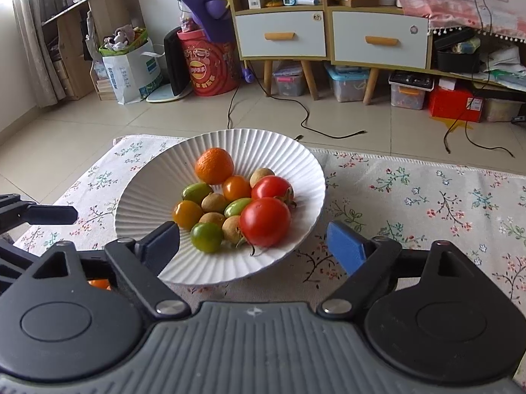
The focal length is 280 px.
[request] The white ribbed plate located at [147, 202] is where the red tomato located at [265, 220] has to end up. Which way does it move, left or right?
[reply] Left.
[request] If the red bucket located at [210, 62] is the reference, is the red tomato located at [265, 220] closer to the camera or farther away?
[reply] Closer.
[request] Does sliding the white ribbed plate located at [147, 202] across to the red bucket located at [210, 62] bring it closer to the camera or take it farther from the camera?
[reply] Farther.
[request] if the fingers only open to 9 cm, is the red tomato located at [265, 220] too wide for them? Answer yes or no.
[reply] No.
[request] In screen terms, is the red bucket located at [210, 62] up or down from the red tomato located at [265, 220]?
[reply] Up.
